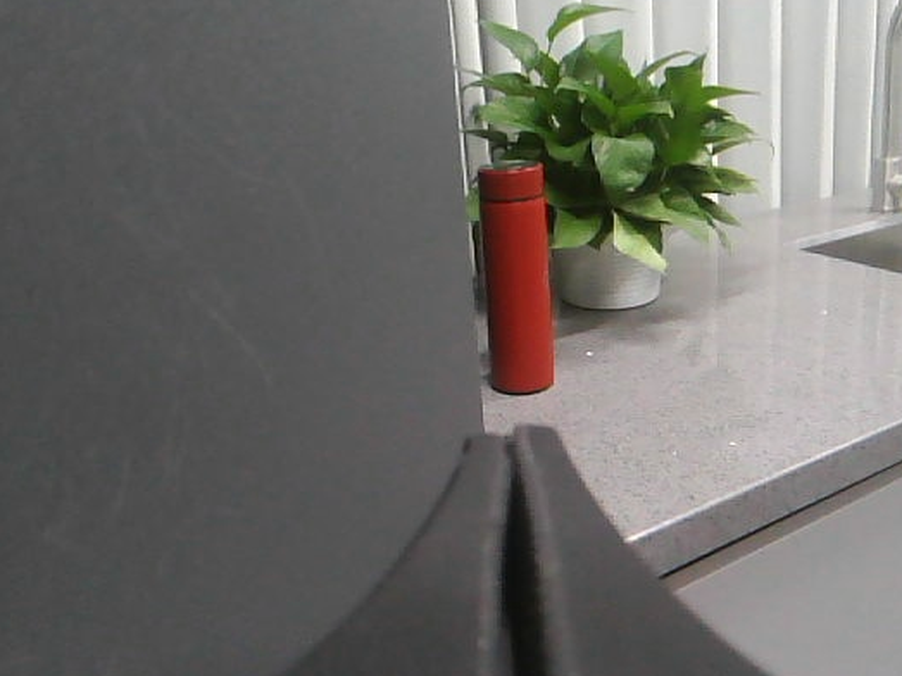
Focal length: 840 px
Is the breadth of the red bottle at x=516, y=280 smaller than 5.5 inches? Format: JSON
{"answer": true}
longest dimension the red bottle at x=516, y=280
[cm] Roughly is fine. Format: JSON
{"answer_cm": 23}
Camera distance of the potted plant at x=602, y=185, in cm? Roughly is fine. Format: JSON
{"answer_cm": 90}
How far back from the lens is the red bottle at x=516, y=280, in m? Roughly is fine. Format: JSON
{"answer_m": 0.79}
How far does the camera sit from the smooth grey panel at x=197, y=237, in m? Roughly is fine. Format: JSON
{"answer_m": 0.27}
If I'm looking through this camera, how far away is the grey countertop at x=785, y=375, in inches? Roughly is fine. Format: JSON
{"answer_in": 33}
